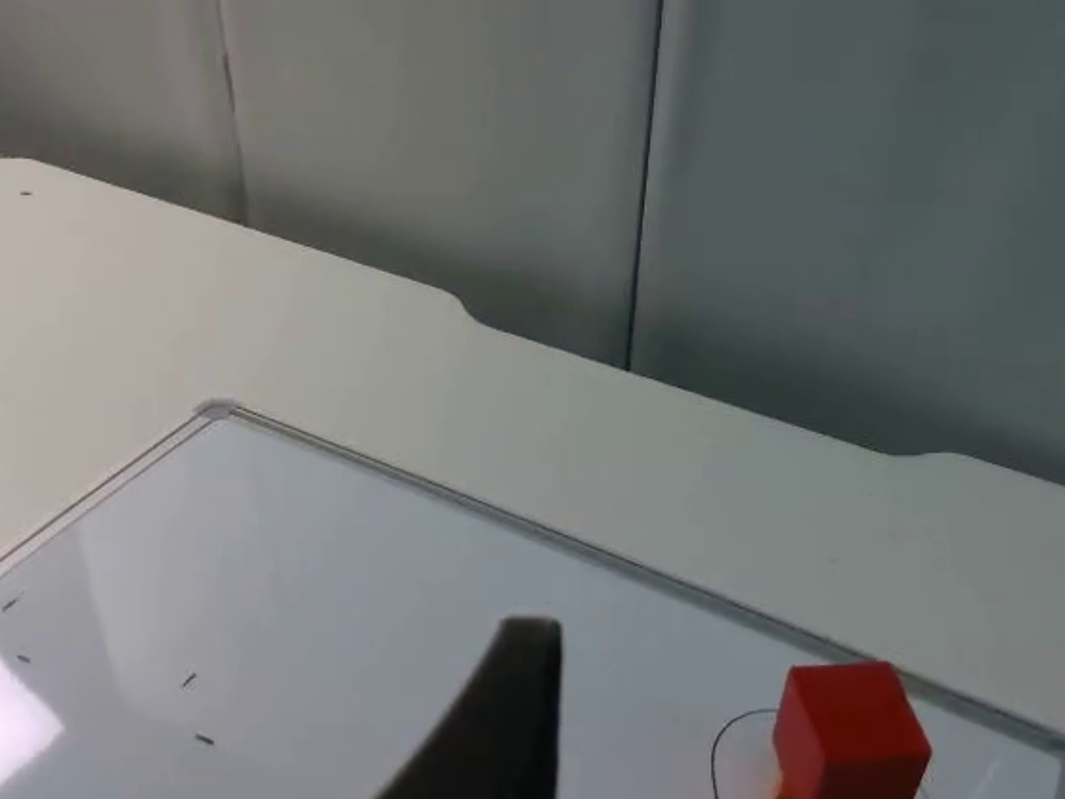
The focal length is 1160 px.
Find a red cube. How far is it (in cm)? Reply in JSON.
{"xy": [851, 748], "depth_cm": 48.7}
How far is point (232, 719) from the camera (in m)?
0.597
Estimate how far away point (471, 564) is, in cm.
70.2
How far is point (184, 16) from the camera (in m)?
1.011
